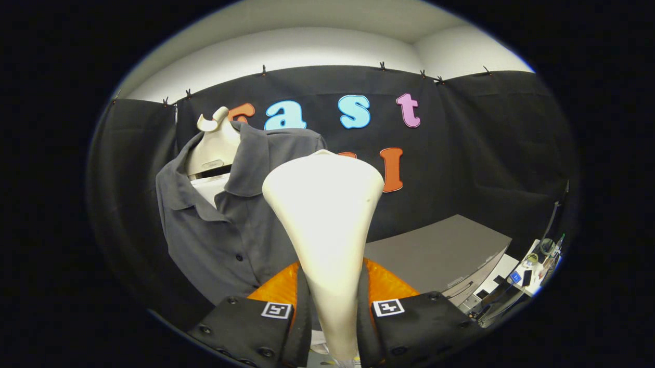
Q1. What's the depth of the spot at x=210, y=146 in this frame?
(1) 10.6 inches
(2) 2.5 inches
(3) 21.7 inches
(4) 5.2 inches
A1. 1

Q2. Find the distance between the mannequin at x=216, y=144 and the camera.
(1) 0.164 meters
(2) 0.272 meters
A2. 2

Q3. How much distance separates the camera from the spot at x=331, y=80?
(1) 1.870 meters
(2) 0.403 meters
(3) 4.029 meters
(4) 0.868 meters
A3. 4

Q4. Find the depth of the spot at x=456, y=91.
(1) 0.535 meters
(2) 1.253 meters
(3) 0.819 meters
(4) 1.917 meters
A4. 3

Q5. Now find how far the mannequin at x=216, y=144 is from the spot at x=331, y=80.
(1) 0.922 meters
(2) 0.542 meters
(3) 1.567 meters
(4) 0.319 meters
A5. 1

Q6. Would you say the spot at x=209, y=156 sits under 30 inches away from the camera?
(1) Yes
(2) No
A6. 1

